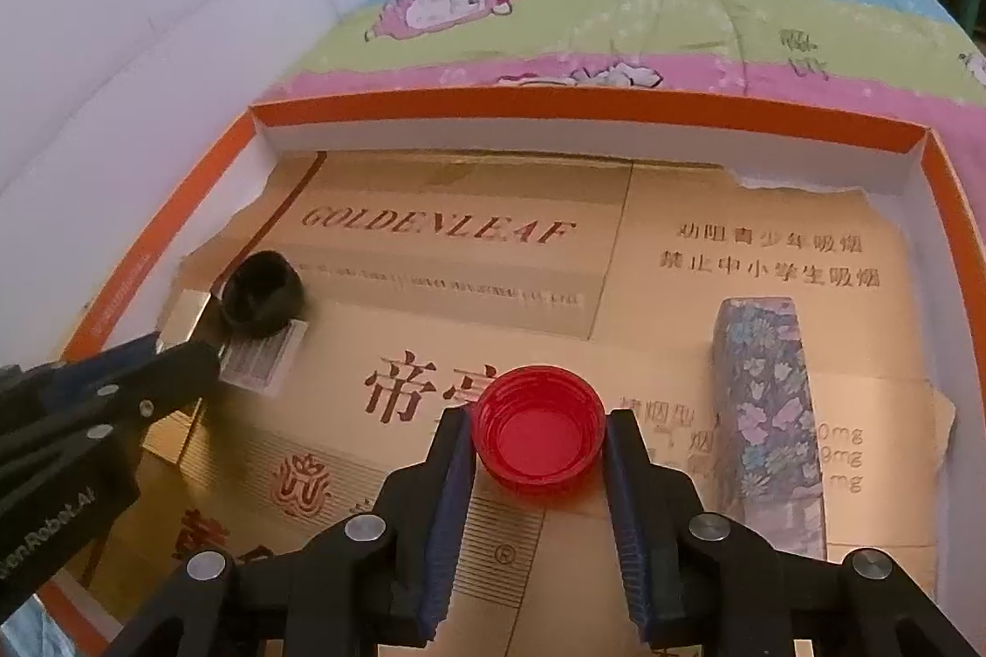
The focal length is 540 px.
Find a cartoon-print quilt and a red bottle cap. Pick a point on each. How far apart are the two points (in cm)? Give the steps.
Cartoon-print quilt: pixel (792, 12), depth ≈ 28.5 cm
Red bottle cap: pixel (540, 421), depth ≈ 12.5 cm
Gap across the image ≈ 26.1 cm
Depth gap = 28.5 - 12.5 = 16.0 cm
Straight-line distance = sqrt(gap across the image^2 + depth gap^2) = sqrt(26.1^2 + 16.0^2) = 30.6 cm
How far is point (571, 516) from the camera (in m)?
0.121
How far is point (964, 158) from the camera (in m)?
0.184
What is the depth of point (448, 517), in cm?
8.5
